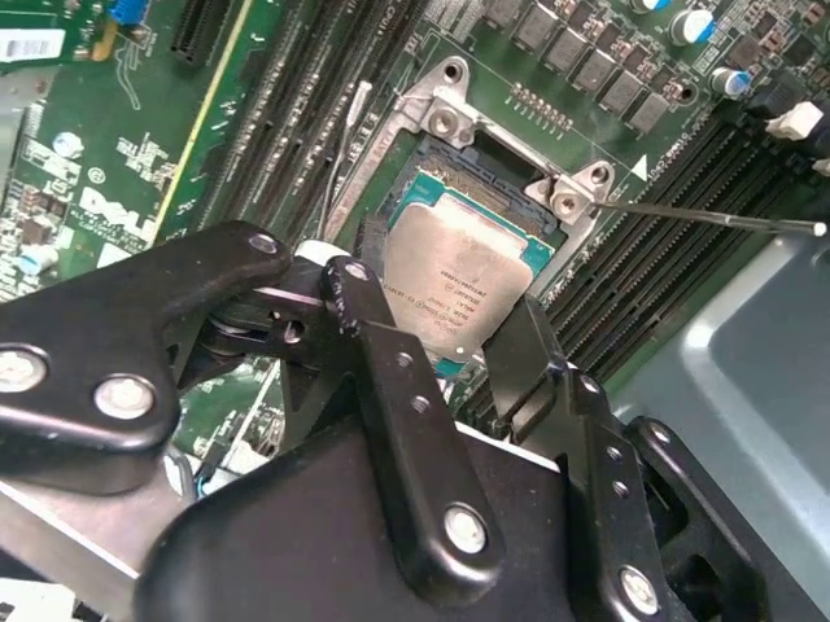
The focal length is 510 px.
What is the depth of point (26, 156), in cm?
16.8
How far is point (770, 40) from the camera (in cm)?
14.5
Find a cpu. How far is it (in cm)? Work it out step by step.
Pixel: (459, 279)
Edges: (389, 230), (505, 317)
Apparent size = sqrt((505 - 389)^2 + (317 - 230)^2) = 145 px
True size: about 4.3 cm
Distance from the camera = focal length * true size / apparent size = 510 * 4.3 / 145 = 15.1 cm
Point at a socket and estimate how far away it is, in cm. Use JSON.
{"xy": [454, 167], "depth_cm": 16.2}
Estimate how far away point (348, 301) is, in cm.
9.9
